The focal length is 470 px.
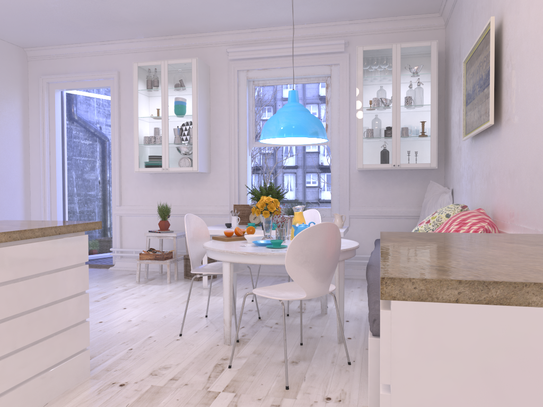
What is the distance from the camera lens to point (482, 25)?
10.8 feet

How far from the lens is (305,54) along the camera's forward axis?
18.1 ft

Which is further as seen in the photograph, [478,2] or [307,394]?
[478,2]

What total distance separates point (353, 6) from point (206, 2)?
1.52 m

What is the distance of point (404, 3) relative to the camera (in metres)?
4.83

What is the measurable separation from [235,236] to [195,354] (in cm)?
105

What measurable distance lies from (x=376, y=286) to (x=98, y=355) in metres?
1.74

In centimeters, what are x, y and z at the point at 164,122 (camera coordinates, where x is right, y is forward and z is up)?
(-125, 551, 95)

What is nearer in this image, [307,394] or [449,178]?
[307,394]

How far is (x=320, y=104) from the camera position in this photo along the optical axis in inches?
222

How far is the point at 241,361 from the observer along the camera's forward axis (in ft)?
9.14

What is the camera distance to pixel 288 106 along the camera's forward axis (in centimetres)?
371

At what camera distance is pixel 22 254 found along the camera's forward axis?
2094 mm

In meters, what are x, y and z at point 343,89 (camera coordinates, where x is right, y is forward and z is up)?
(0.83, 5.42, 1.32)

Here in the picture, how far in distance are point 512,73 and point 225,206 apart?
3806mm

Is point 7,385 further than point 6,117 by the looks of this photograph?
No

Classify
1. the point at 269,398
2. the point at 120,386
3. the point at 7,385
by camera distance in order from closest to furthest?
the point at 7,385, the point at 269,398, the point at 120,386

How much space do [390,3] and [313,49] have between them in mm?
975

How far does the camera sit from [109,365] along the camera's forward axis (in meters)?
2.73

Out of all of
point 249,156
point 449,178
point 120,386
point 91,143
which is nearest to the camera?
point 120,386

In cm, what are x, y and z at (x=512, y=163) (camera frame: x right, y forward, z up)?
(130, 254, 22)

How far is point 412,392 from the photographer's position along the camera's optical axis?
0.91 metres

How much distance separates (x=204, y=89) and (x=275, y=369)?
3844mm
